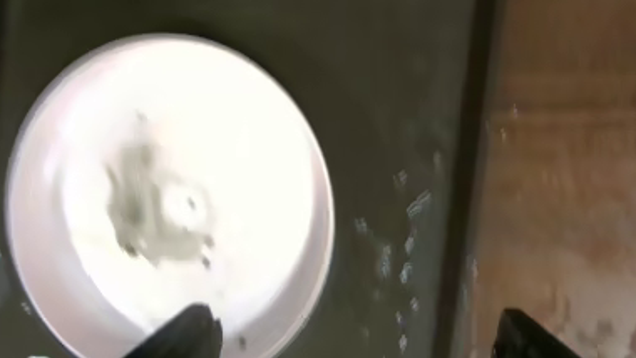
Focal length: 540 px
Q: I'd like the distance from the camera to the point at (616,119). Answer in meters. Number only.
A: 0.261
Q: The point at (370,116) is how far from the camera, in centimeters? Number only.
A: 29.1
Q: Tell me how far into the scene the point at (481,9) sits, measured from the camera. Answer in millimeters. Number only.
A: 273
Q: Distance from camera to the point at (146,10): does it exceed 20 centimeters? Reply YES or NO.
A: YES
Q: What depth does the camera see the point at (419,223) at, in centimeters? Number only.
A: 28.7
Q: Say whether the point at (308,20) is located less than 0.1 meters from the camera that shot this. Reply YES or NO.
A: NO
